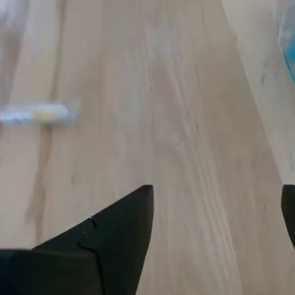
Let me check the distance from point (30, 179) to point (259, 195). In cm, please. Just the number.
18.6

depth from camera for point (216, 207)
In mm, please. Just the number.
194

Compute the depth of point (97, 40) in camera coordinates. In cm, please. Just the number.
30.9

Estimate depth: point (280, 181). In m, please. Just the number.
0.193

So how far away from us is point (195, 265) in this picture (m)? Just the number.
0.179

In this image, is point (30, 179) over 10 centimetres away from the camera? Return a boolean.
true

